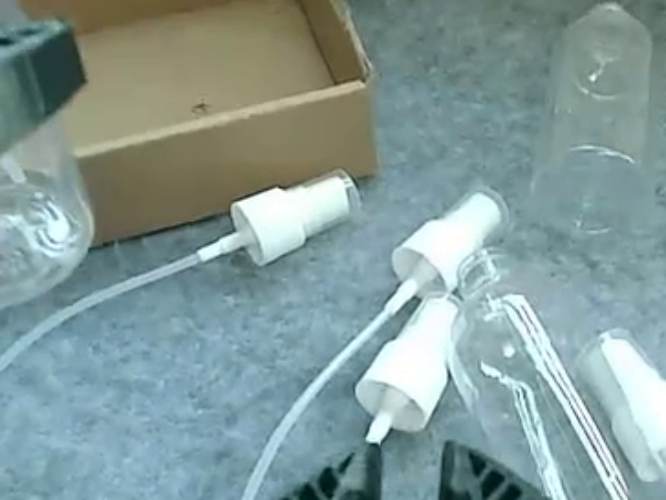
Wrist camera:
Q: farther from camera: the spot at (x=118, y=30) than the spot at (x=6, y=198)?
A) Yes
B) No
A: A
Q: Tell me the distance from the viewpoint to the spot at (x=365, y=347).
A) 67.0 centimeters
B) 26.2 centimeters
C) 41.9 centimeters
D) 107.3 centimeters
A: B
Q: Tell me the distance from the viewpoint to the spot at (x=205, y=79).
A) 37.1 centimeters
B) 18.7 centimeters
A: A
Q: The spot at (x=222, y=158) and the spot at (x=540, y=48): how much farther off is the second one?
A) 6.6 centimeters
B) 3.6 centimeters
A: A
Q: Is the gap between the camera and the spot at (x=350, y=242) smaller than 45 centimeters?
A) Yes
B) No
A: A
